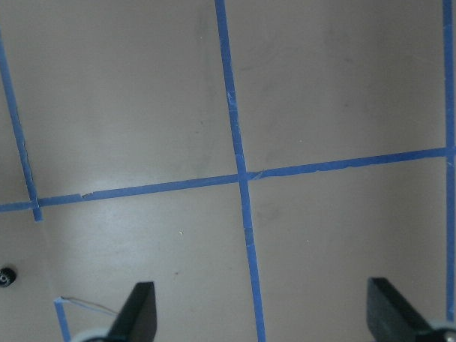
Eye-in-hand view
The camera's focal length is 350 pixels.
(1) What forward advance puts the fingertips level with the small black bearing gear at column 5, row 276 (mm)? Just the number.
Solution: 245
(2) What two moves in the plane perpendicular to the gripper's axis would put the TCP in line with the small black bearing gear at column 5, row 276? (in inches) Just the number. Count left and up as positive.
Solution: [11.3, -4.2]
